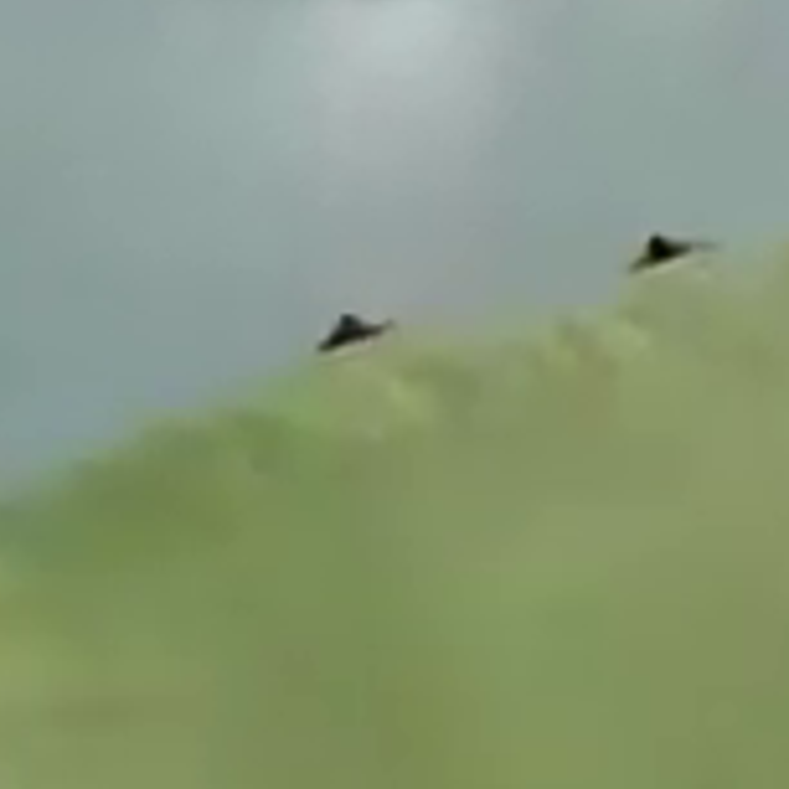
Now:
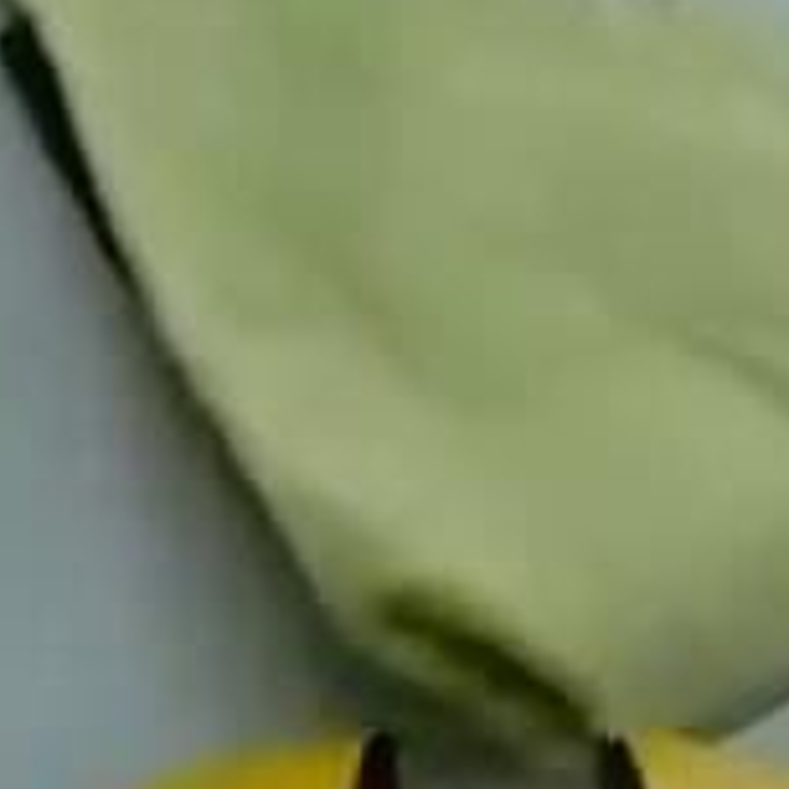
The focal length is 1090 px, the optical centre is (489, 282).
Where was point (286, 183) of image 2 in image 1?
out of view
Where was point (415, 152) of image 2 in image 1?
[465, 749]
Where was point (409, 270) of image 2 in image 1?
out of view
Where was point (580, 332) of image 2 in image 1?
out of view
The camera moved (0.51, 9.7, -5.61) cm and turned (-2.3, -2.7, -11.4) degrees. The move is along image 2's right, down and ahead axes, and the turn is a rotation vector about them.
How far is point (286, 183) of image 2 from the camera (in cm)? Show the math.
Same point in image 1: out of view, so can't triangulate
Estimated depth ≈ 20.2 cm
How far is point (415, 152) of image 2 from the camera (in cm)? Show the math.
Same point in image 1: (465, 749)
Lens distortion: too large to triangulate
Estimated depth ≈ 22.9 cm
